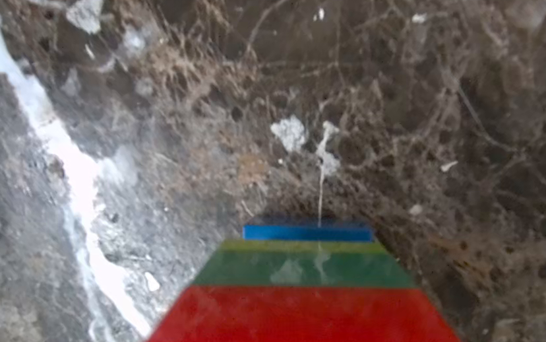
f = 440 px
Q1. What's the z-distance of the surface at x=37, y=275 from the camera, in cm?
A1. ~13.6 centimeters.

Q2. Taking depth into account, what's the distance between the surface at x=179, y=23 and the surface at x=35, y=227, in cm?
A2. ~7.0 centimeters.

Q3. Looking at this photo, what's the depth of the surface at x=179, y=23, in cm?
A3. ~13.0 centimeters.

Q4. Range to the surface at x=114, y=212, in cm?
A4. ~13.3 centimeters.

